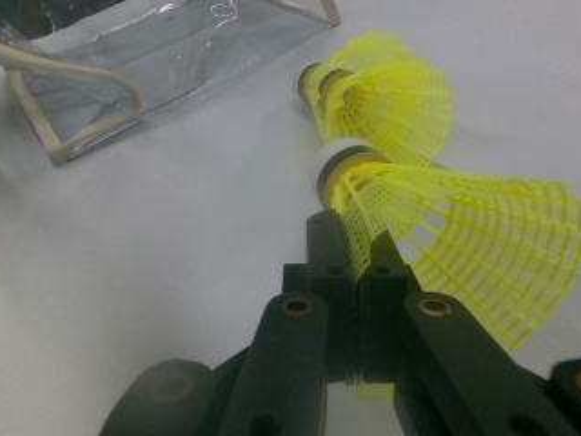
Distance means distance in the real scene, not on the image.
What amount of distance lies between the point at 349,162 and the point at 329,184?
0.010 meters

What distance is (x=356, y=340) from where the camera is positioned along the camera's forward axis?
7.9 centimetres

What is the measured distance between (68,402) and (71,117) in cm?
22.4

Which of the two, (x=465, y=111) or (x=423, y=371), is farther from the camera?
(x=465, y=111)

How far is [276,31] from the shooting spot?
340 millimetres

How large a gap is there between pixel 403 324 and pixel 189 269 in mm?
142

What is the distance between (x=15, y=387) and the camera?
170 millimetres

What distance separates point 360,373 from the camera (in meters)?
0.079

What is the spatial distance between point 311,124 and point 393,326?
191 mm

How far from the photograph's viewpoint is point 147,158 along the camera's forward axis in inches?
10.18

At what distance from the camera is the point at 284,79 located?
29.0 cm

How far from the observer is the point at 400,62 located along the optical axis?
0.179m

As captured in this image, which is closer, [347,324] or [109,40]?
[347,324]

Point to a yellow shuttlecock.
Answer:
(458, 237)

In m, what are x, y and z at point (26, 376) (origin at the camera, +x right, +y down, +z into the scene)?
(-0.113, 0.068, 0.172)

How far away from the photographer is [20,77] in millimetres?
369

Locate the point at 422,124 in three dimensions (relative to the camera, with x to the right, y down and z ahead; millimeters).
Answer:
(68, -48, 200)

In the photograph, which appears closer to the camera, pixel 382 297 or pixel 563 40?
pixel 382 297
